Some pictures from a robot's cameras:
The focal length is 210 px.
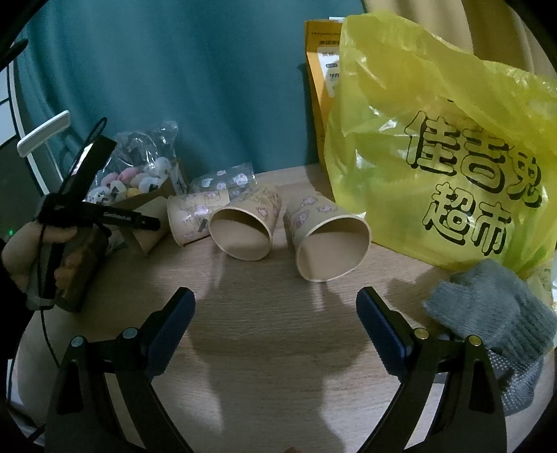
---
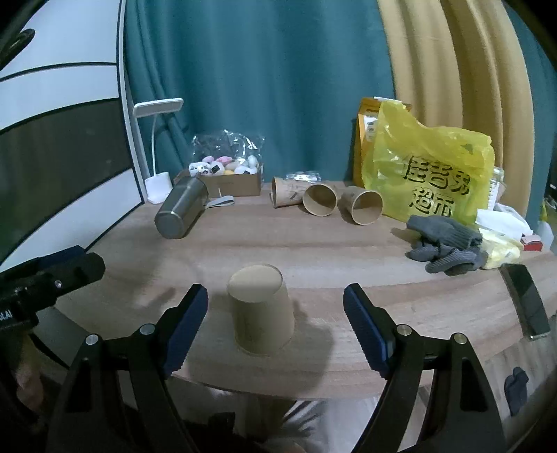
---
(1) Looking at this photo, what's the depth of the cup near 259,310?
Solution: 171 mm
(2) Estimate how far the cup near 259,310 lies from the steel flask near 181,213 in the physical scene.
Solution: 301 mm
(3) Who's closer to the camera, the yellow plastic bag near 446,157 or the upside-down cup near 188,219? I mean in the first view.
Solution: the yellow plastic bag
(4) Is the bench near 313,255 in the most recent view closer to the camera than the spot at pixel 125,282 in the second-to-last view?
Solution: no
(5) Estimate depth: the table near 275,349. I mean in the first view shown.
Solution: 160 mm
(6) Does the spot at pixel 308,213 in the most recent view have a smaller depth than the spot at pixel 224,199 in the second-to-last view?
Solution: no
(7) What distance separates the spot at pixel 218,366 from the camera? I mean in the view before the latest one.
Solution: 153 mm
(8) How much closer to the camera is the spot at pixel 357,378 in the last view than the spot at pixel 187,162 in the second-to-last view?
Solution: 252 mm
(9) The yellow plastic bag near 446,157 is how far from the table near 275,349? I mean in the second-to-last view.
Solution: 238 mm
